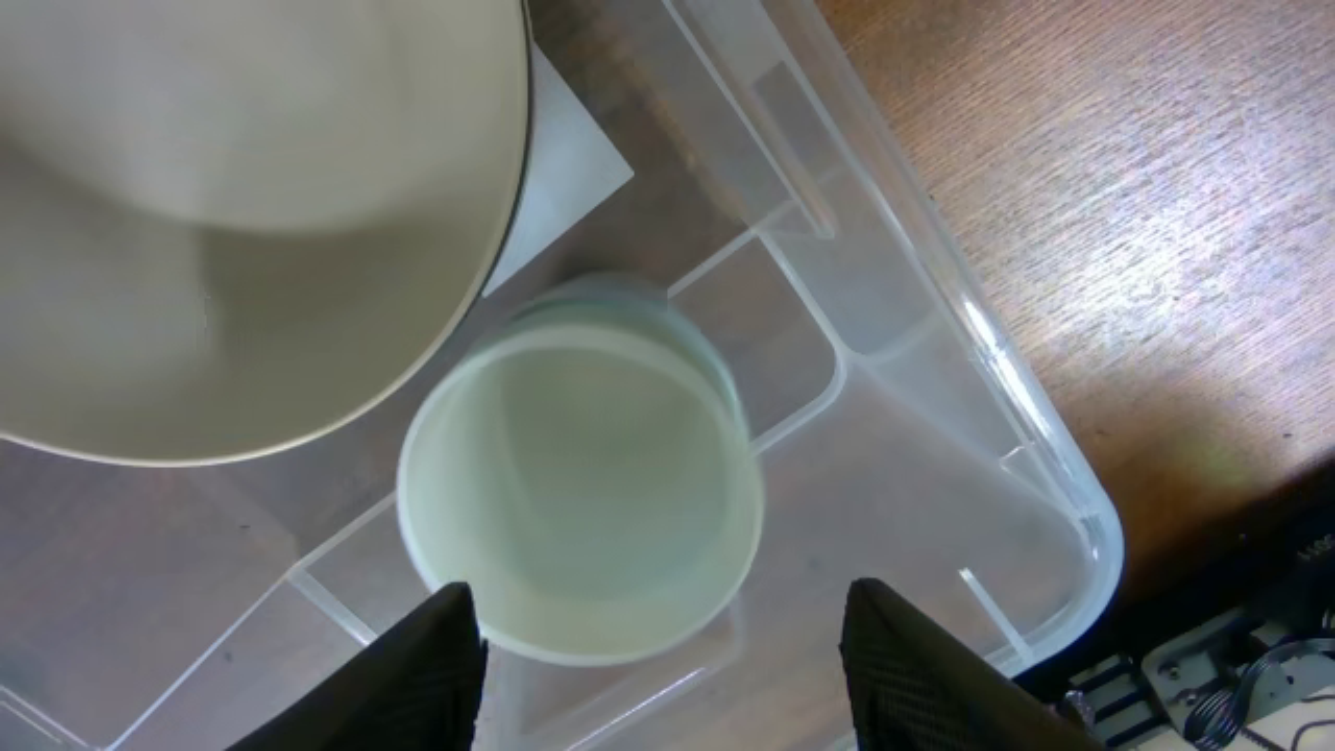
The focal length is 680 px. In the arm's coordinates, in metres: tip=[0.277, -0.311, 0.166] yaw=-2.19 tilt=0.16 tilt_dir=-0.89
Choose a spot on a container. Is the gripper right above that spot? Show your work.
Container: at (939, 497)
Going straight down, the gripper lands at: (650, 329)
Offset right in the picture ≈ 0.125 m
Offset up in the picture ≈ -0.075 m
Picture right, in the arm's axes = (cos(yaw), sin(yaw)) = (cos(-2.19), sin(-2.19)) = (-0.580, -0.814)
Picture up, in the arm's axes = (-sin(yaw), cos(yaw)) = (0.814, -0.580)
Move = offset right × picture right + offset up × picture up = 0.125 × (-0.580, -0.814) + (-0.075) × (0.814, -0.580) = (-0.134, -0.058) m
New position = tip + move = (0.277, -0.311) + (-0.134, -0.058) = (0.143, -0.369) m
Length of the move = √((-0.134)² + (-0.058)²) = 0.146 m
Lined up (within 0.02 m)? 0.146 ≥ 0.02, so no
